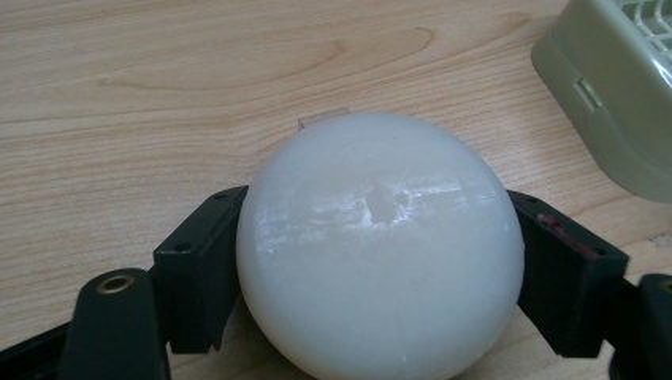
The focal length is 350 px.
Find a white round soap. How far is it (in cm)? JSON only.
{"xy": [381, 239], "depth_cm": 7.1}
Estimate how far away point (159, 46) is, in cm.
14.4
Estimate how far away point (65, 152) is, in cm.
11.9
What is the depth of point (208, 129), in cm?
12.7
